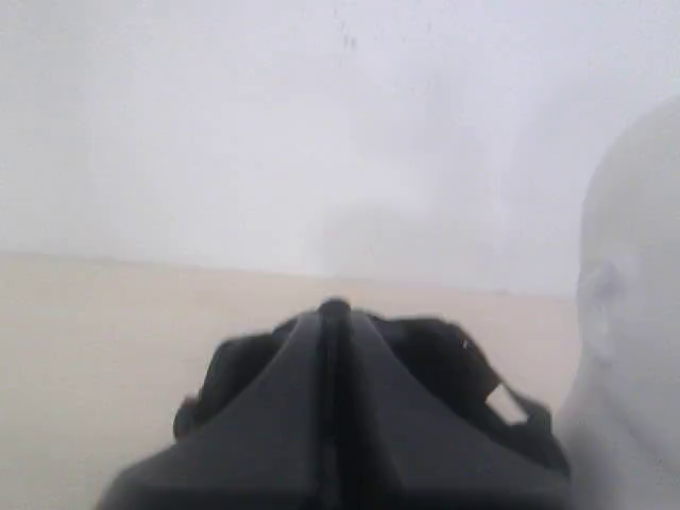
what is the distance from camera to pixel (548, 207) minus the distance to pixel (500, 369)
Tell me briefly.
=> 12.5 centimetres.
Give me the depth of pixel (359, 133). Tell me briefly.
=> Somewhere near 66.1 centimetres.
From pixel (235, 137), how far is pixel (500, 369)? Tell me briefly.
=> Looks like 41.9 centimetres.
